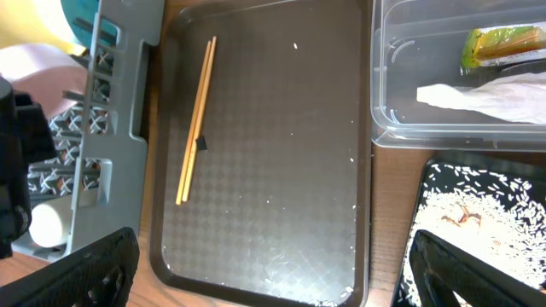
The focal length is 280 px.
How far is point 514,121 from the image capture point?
0.841ft

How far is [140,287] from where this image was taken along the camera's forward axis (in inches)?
16.08

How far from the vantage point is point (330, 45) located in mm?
339

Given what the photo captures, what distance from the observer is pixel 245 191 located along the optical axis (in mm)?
362

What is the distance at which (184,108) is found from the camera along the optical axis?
408 mm

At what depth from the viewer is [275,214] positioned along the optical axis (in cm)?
34.4

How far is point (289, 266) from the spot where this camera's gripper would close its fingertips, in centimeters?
25.8

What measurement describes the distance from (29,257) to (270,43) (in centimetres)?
58.4

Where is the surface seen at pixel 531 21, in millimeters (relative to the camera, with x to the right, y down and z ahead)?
(247, -124, 261)

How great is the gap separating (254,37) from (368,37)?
14.9 centimetres

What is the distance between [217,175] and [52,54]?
0.773 feet

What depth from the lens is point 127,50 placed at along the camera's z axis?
0.391 meters

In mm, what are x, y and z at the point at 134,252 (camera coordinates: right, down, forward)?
(-47, 35, 95)

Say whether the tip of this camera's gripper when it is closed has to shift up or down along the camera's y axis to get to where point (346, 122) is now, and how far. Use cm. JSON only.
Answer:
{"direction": "up", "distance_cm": 7.0}

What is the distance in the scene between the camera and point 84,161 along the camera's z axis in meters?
0.355

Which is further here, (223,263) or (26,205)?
(223,263)

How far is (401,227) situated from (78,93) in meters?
0.407

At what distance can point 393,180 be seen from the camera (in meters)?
0.302

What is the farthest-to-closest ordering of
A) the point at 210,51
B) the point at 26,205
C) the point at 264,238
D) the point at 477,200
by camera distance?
the point at 210,51
the point at 264,238
the point at 477,200
the point at 26,205

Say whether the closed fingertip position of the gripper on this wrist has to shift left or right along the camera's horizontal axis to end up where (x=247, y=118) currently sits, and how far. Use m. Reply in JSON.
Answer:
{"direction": "left", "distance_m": 0.030}

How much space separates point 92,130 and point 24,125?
101 millimetres

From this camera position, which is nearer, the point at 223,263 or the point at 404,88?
the point at 404,88

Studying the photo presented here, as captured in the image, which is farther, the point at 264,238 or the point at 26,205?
the point at 264,238

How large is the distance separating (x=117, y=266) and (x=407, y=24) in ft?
1.138

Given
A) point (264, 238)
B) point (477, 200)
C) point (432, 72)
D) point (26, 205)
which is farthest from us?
point (264, 238)

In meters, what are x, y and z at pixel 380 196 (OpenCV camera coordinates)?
(0.122, 0.049, 0.305)

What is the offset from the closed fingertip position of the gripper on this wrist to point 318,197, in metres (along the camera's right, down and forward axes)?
(0.057, 0.018, 0.233)
